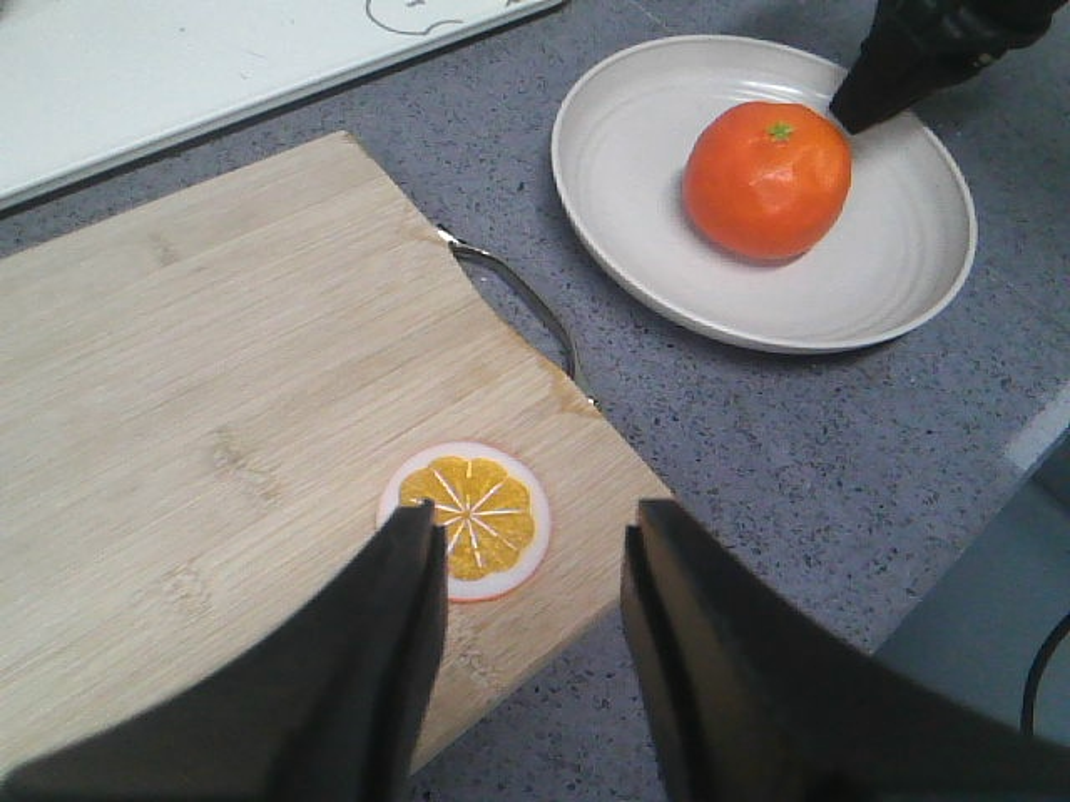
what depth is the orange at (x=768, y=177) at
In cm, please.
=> 35.3 centimeters.
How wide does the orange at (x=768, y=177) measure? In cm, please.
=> 7.1 centimeters.
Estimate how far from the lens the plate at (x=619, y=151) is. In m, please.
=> 0.414 meters.
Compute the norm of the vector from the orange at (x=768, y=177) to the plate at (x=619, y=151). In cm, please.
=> 8.9 centimeters.
